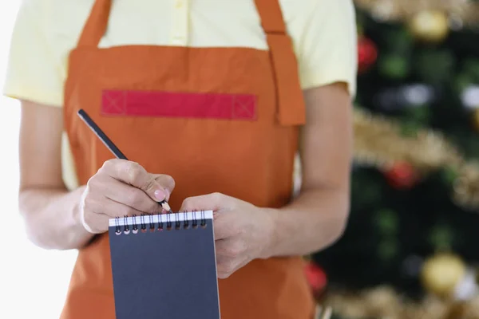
Query: If I'm looking through this camera, how far away is the gold ornament near (442, 274)?
Result: 168.7 cm.
Query: the black pencil near (110, 145) vs the red ornament near (366, 53), which is further away
Result: I'd go with the red ornament.
Query: Work out how far the spot at (233, 9) is from the camera's viewpoint.
Result: It's 105.7 cm away.
Query: Quick one: depth of the spiral binding near (160, 222)?
Result: It's roughly 86.6 cm from the lens.
Query: How far away does the spot at (211, 186) sit from the point where this was shot?
Result: It's about 103.1 cm away.
